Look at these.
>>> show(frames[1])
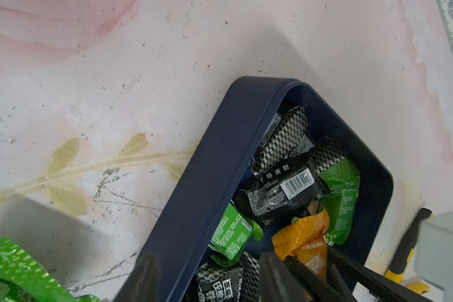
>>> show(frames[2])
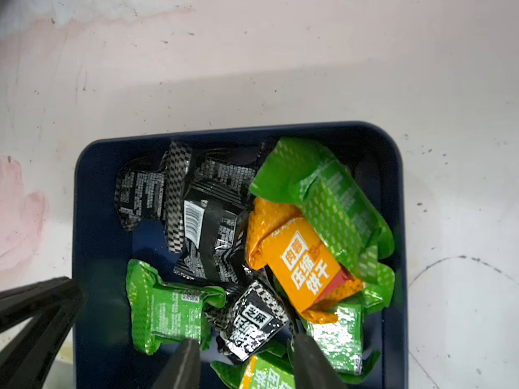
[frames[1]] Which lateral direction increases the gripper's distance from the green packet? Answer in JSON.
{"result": "left"}
